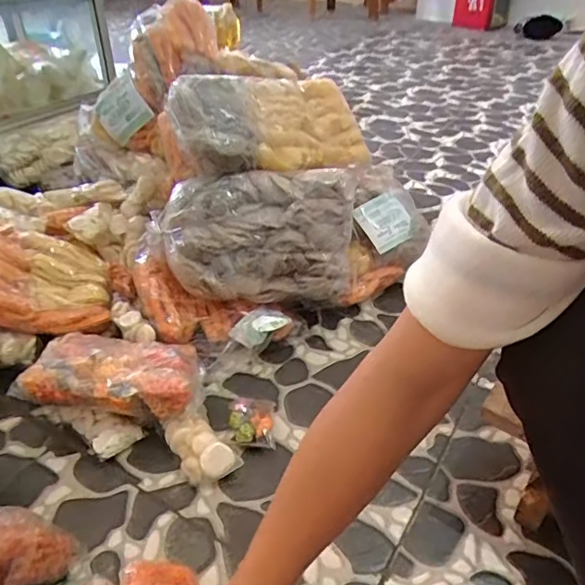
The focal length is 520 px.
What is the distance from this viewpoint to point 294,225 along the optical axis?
2.403 feet

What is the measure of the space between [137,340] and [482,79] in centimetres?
142.6

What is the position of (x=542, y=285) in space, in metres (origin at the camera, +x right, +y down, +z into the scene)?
(0.116, -0.003, 0.240)

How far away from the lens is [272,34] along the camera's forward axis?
2.090m

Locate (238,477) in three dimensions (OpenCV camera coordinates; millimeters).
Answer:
(-61, 209, 588)

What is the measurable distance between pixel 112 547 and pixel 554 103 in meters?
0.545

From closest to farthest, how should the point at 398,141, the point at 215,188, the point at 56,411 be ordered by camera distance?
the point at 56,411
the point at 215,188
the point at 398,141

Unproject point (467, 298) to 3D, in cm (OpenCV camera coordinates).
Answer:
(8.5, 0.3, 25.1)

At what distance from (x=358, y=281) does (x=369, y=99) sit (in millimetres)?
863

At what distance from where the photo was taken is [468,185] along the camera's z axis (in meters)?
1.150

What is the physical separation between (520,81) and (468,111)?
1.007 ft

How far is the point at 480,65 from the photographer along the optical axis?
68.19 inches

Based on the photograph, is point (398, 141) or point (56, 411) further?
point (398, 141)

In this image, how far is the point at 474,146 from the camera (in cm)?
127.3

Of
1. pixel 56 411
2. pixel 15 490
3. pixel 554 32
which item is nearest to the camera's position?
pixel 15 490

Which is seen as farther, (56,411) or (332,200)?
(332,200)

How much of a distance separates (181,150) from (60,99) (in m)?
0.538

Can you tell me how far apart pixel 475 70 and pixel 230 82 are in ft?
4.098

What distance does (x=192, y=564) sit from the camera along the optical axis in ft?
1.688

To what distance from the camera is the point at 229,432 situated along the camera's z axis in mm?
632

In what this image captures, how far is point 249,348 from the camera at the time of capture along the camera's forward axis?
72.2cm

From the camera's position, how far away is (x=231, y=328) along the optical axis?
74.3 centimetres

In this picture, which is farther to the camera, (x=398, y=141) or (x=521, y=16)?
(x=521, y=16)
